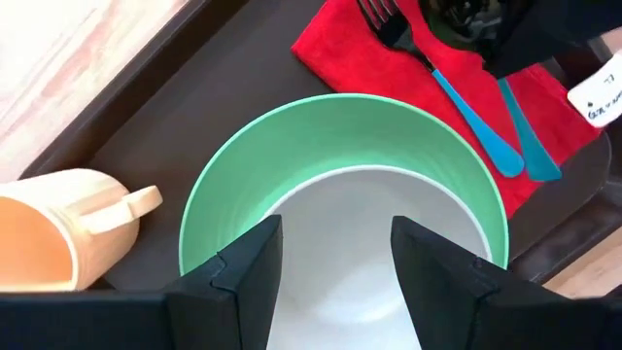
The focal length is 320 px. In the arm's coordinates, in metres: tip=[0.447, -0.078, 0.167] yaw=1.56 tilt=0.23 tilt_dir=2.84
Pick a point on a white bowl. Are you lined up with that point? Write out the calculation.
White bowl: pixel (340, 311)
Going straight down, the gripper lands at: (320, 188)
Offset right in the picture ≈ 0.021 m
Offset up in the picture ≈ -0.117 m
Picture right, in the arm's axes = (cos(yaw), sin(yaw)) = (cos(1.56), sin(1.56)) = (0.011, 1.000)
Picture up, in the arm's axes = (-sin(yaw), cos(yaw)) = (-1.000, 0.011)
Move = offset right × picture right + offset up × picture up = 0.021 × (0.011, 1.000) + (-0.117) × (-1.000, 0.011) = (0.117, 0.020) m
New position = tip + move = (0.447, -0.078) + (0.117, 0.020) = (0.564, -0.058) m
Distance to move = √(0.117² + 0.020²) = 0.119 m
Lined up (within 0.02 m)? 0.119 ≥ 0.02, so no
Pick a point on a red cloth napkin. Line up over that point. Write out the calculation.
Red cloth napkin: pixel (337, 48)
Going straight down, the gripper lands at: (320, 188)
Offset right in the picture ≈ 0.018 m
Offset up in the picture ≈ 0.100 m
Picture right, in the arm's axes = (cos(yaw), sin(yaw)) = (cos(1.56), sin(1.56)) = (0.011, 1.000)
Picture up, in the arm's axes = (-sin(yaw), cos(yaw)) = (-1.000, 0.011)
Move = offset right × picture right + offset up × picture up = 0.018 × (0.011, 1.000) + 0.100 × (-1.000, 0.011) = (-0.100, 0.019) m
New position = tip + move = (0.447, -0.078) + (-0.100, 0.019) = (0.347, -0.059) m
Distance to move = √((-0.100)² + 0.019²) = 0.102 m
Already lined up (within 0.02 m)? 0.102 ≥ 0.02, so no
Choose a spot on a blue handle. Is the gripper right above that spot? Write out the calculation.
Blue handle: pixel (506, 158)
Going straight down, the gripper lands at: (320, 188)
Offset right in the picture ≈ 0.158 m
Offset up in the picture ≈ 0.014 m
Picture right, in the arm's axes = (cos(yaw), sin(yaw)) = (cos(1.56), sin(1.56)) = (0.011, 1.000)
Picture up, in the arm's axes = (-sin(yaw), cos(yaw)) = (-1.000, 0.011)
Move = offset right × picture right + offset up × picture up = 0.158 × (0.011, 1.000) + 0.014 × (-1.000, 0.011) = (-0.012, 0.158) m
New position = tip + move = (0.447, -0.078) + (-0.012, 0.158) = (0.435, 0.080) m
Distance to move = √((-0.012)² + 0.158²) = 0.158 m
Lined up (within 0.02 m)? 0.158 ≥ 0.02, so no
